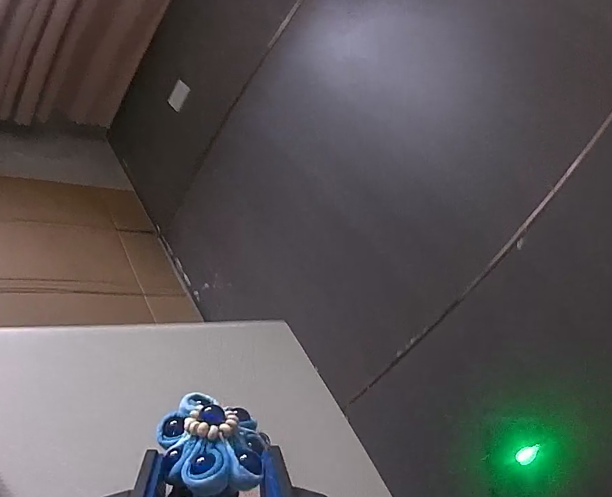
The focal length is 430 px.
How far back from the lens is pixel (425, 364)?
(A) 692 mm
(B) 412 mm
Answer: (A) 692 mm
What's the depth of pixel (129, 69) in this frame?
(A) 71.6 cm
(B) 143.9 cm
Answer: (B) 143.9 cm
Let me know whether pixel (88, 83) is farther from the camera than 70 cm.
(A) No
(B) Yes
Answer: (B) Yes
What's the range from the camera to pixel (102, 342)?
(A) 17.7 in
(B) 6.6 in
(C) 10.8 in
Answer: (C) 10.8 in
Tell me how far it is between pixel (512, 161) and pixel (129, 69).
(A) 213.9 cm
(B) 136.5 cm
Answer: (B) 136.5 cm
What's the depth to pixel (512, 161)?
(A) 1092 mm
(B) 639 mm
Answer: (B) 639 mm
